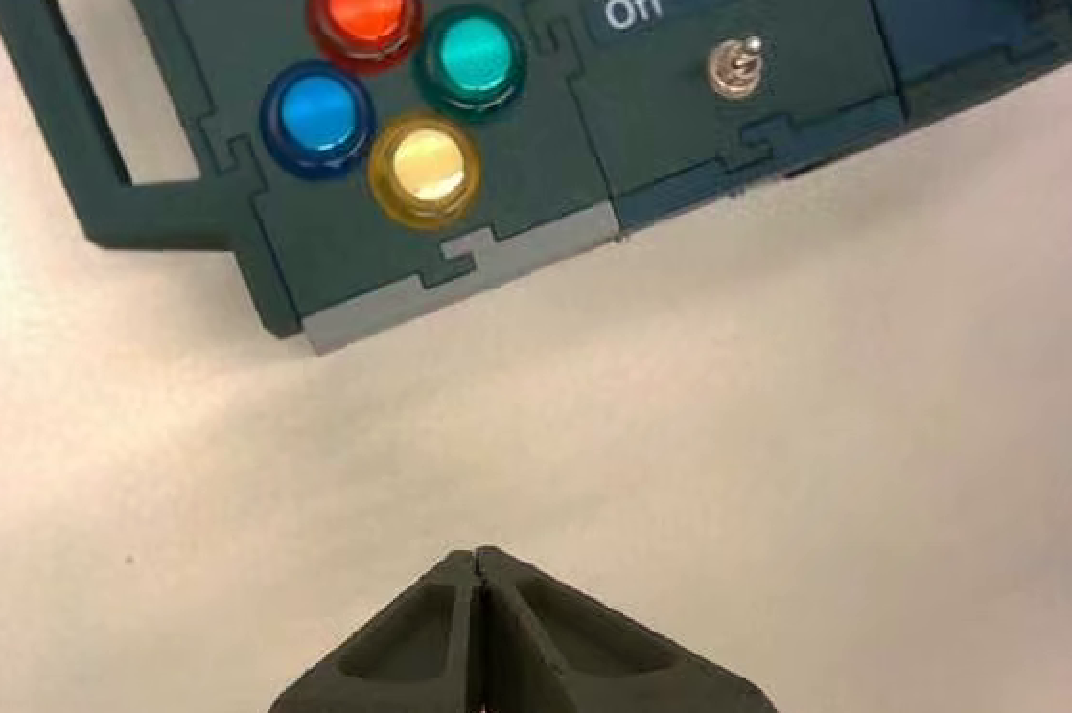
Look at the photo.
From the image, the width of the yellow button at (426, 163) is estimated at 1.3 inches.
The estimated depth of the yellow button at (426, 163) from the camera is 9.5 inches.
